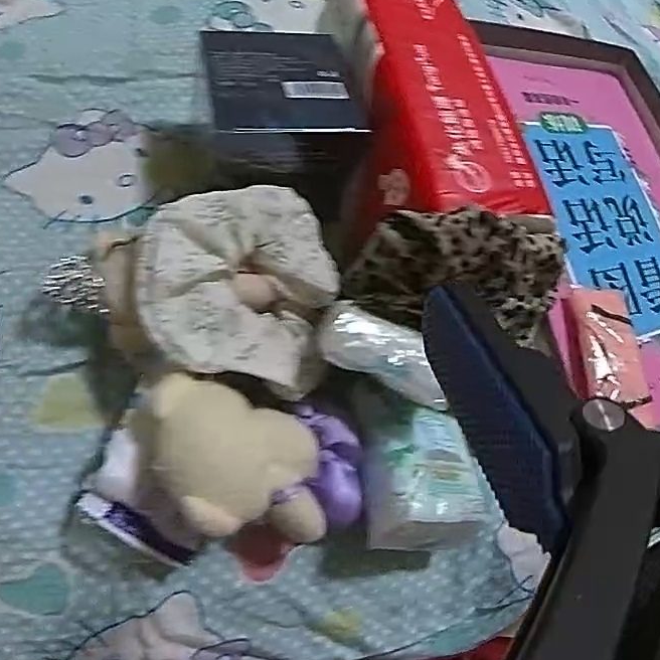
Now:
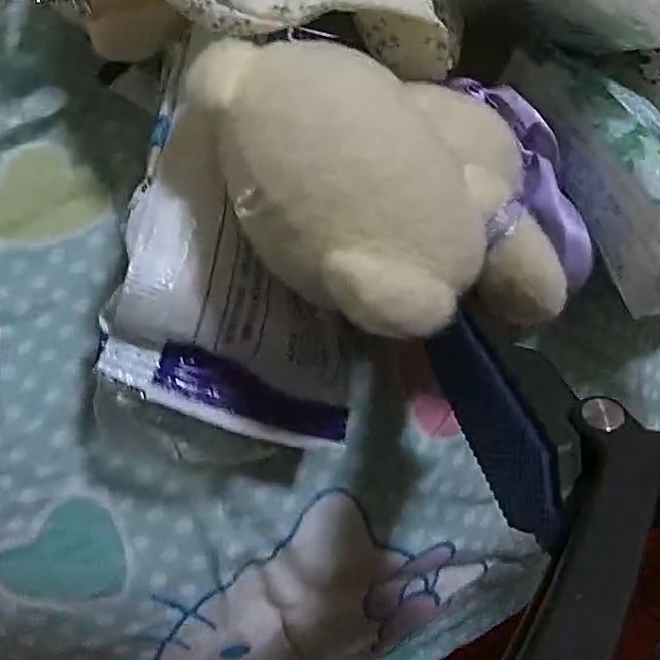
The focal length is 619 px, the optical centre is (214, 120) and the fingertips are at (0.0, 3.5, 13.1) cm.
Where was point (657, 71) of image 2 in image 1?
[444, 412]
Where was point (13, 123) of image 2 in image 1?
[58, 363]
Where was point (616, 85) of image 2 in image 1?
[416, 413]
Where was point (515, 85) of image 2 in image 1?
[344, 408]
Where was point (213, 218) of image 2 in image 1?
[147, 459]
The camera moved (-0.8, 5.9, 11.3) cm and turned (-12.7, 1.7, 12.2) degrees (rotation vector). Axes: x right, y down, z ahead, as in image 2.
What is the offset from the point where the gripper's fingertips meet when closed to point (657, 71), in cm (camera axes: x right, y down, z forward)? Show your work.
Match in image 1: (444, 412)
Lens distortion: too large to triangulate
Depth by eye: about 14.6 cm
Right of the camera: about 12.9 cm
Down from the camera: about -1.4 cm
From the fingertips = (right, down, depth) - fingertips = (12.9, -1.4, 14.6) - (0.0, 3.5, 13.1) = (12.9, -4.9, 1.5) cm
Between the fingers? no
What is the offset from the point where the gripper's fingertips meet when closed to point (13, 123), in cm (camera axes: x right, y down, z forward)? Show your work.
Match in image 1: (58, 363)
Lens distortion: too large to triangulate
Depth by eye: about 14.4 cm
Right of the camera: about -4.9 cm
Down from the camera: about 0.1 cm
From the fingertips = (right, down, depth) - fingertips = (-4.9, 0.1, 14.4) - (0.0, 3.5, 13.1) = (-4.9, -3.4, 1.3) cm
Between the fingers? no
